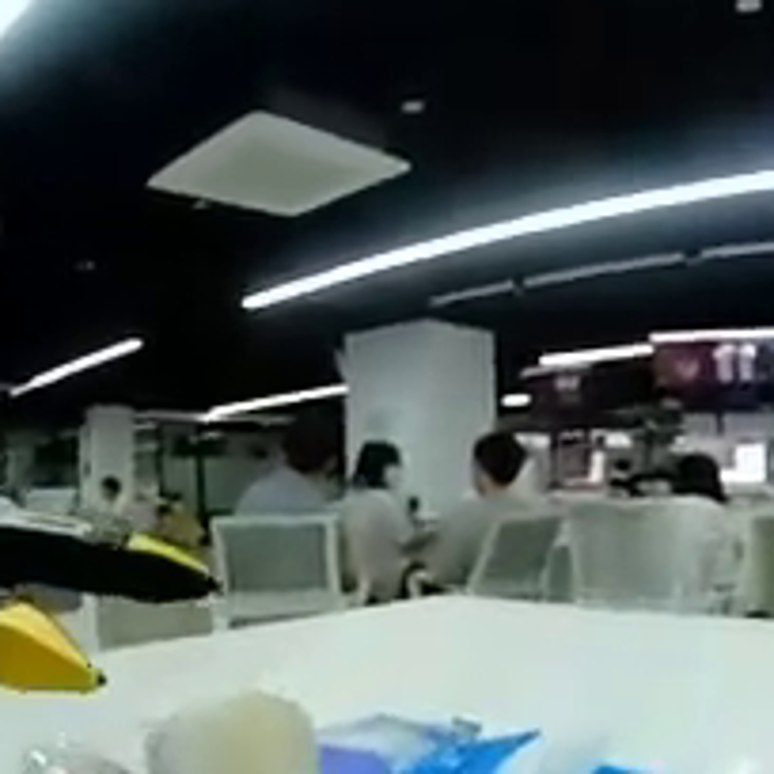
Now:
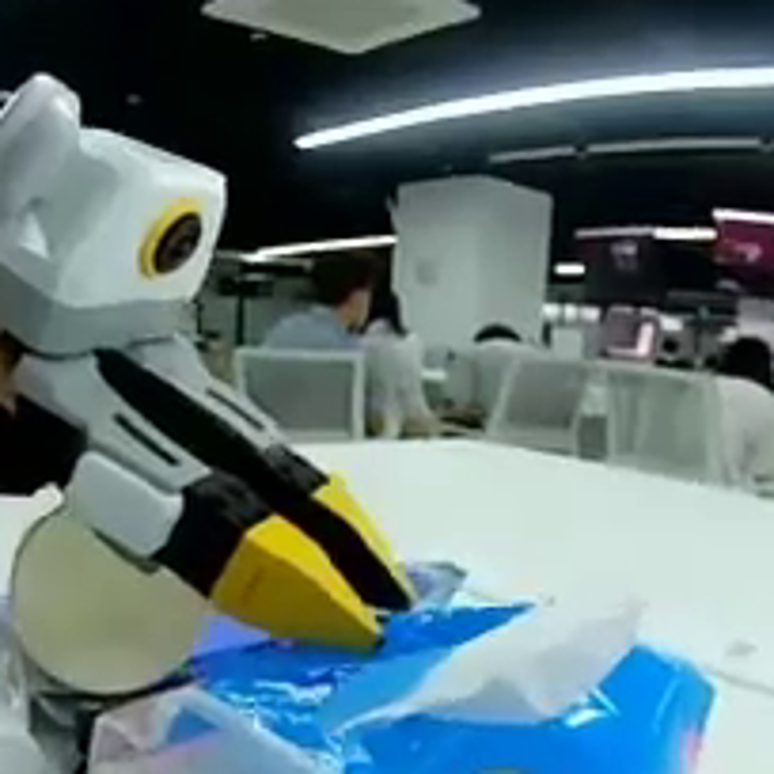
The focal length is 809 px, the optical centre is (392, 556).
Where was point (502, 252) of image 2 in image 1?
[451, 391]
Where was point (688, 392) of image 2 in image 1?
[644, 518]
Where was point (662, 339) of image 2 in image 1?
[613, 461]
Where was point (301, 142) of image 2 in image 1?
[249, 302]
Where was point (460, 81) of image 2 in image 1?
[397, 232]
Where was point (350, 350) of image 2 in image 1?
[324, 513]
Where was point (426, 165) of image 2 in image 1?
[370, 314]
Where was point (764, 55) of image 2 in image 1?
[681, 172]
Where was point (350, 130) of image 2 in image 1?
[296, 287]
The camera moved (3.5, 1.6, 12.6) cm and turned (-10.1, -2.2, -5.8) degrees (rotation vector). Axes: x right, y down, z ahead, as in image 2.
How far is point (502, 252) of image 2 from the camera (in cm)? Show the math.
Match in image 1: (451, 391)
Lens distortion: too large to triangulate
Depth by eye ≈ 448.9 cm
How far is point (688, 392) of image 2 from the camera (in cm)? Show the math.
Match in image 1: (644, 518)
Lens distortion: too large to triangulate
Depth by eye ≈ 247.8 cm
